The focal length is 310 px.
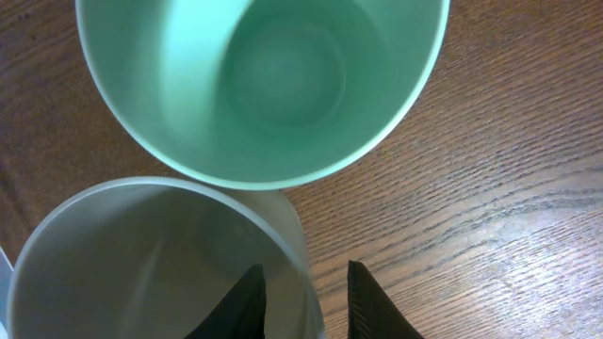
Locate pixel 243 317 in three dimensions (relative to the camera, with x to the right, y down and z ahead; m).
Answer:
(-0.012, 0.032, 0.066)

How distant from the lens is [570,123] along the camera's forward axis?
14.2 centimetres

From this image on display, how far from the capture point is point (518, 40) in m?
0.139

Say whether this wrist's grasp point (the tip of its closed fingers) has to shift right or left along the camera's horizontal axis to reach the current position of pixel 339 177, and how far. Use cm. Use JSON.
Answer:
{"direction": "right", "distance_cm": 2.0}

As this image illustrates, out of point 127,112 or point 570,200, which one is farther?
point 570,200

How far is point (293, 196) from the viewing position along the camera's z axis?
0.499 feet

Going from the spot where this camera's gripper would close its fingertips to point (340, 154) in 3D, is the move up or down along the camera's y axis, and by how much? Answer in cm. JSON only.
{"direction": "up", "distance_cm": 3.8}

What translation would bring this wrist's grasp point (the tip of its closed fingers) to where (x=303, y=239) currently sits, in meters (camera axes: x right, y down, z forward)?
(0.003, 0.000, 0.056)

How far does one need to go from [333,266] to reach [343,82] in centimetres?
9.0

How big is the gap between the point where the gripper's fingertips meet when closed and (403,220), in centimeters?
7.6

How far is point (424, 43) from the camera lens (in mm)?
66

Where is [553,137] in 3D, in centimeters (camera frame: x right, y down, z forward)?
(12.0, -1.4, 14.2)

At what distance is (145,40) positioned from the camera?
8.3 cm

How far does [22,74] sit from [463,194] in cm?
22.8

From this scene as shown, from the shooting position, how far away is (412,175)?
14.8cm

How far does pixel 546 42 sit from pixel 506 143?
1.90 inches

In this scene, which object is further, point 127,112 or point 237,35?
point 237,35

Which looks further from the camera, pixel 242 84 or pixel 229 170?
pixel 242 84

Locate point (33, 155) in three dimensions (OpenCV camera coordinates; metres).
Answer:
(-0.138, -0.007, 0.157)

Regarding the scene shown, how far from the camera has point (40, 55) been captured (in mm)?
152

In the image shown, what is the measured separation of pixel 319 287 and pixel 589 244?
132mm

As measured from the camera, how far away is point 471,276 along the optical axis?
0.151 metres

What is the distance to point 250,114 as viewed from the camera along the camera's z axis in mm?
146

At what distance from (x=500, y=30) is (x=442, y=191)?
0.079m

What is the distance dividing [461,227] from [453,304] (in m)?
0.040
